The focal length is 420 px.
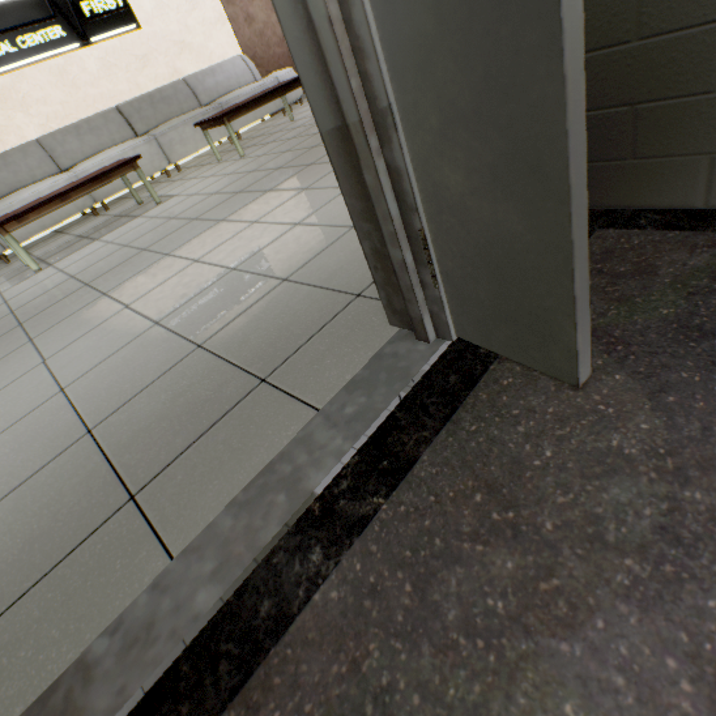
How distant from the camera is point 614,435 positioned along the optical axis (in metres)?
0.87

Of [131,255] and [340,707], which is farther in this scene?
[131,255]

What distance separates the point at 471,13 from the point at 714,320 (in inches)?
34.4

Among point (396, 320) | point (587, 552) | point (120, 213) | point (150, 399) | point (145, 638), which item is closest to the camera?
point (587, 552)

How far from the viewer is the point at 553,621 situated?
2.23 ft

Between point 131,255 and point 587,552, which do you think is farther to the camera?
point 131,255

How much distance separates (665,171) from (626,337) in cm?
67

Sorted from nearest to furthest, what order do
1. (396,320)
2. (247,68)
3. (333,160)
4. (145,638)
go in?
1. (145,638)
2. (333,160)
3. (396,320)
4. (247,68)

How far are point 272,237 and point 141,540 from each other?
6.06ft

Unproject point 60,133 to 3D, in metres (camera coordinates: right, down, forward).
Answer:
(-4.18, -3.16, 5.60)

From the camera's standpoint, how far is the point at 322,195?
279cm

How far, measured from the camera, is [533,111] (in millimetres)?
640

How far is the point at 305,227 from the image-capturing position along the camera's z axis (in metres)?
2.41

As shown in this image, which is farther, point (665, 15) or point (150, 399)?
point (150, 399)

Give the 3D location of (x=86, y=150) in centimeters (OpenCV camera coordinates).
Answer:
(-391, -299, 577)

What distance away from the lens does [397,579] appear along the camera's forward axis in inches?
31.5

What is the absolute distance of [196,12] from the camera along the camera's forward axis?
6491 mm

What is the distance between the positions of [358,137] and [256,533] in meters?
0.93

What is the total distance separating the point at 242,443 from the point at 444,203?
33.3 inches

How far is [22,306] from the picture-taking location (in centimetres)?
324

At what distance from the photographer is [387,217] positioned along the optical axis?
1.02m

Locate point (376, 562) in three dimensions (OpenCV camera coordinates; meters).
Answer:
(0.04, 0.39, 0.84)

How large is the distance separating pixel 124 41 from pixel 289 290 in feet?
22.5
